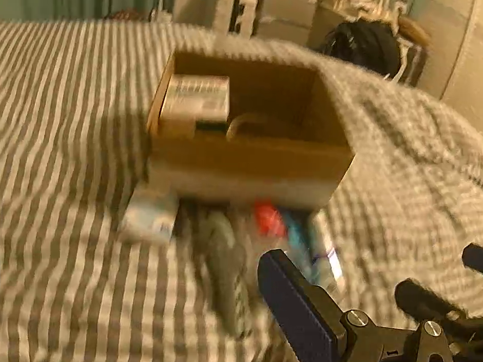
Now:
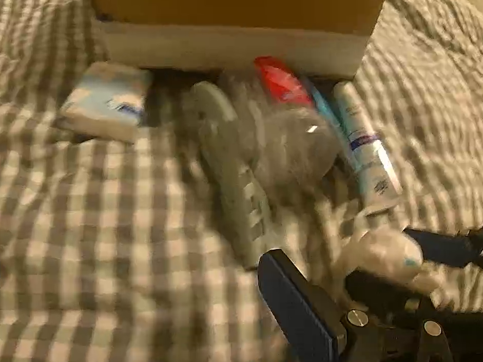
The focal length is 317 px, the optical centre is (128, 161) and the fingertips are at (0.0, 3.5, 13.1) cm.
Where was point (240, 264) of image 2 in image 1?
[228, 334]
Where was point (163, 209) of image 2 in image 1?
[183, 297]
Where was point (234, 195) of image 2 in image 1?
[228, 293]
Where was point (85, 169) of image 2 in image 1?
[134, 266]
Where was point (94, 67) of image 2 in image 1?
[140, 188]
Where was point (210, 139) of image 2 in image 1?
[216, 253]
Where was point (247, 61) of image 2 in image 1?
[248, 198]
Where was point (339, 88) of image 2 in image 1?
[311, 217]
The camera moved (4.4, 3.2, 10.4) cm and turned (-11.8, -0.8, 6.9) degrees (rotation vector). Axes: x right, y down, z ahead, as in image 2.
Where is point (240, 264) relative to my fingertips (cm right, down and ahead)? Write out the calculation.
Same point in image 1: (228, 334)
Lens distortion: too large to triangulate
Depth by eye ≈ 15.3 cm
Right of the camera ≈ 5.9 cm
Down from the camera ≈ 5.5 cm
From the fingertips = (right, down, depth) - fingertips = (5.9, 5.5, 15.3) - (0.0, 3.5, 13.1) = (5.9, 2.0, 2.2) cm
Is that point where the fingertips would close? no
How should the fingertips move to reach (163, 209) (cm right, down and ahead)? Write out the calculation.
Same point in image 1: (183, 297)
Lens distortion: too large to triangulate
Depth by eye ≈ 17.5 cm
Right of the camera = (x - centre x) * depth / focal length = (163 - 128) * 17.5 / 317 = 1.9 cm
Down from the camera = (y - centre y) * depth / focal length = (209 - 161) * 17.5 / 317 = 2.6 cm
From the fingertips = (right, down, depth) - fingertips = (1.9, 2.6, 17.5) - (0.0, 3.5, 13.1) = (1.9, -0.9, 4.4) cm
Is that point where the fingertips would close? no
